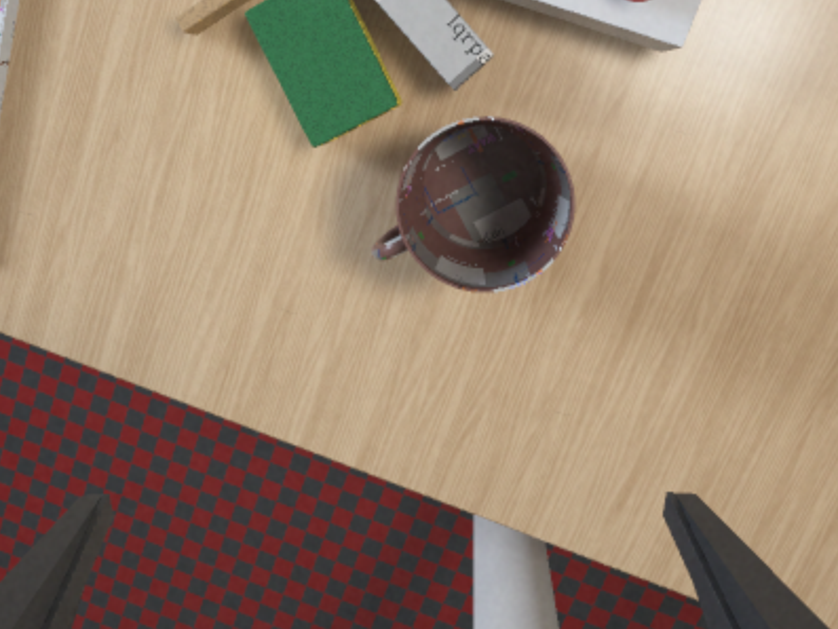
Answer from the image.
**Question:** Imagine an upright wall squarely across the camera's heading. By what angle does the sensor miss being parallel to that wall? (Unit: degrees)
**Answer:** 74

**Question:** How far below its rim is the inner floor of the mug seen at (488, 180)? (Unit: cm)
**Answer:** 11.3

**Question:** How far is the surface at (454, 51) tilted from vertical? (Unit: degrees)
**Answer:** 90

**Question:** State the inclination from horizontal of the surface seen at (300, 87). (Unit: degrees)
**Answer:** 0

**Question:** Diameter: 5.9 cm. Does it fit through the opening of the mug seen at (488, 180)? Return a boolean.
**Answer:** true

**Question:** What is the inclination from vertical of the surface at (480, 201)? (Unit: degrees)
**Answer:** 90

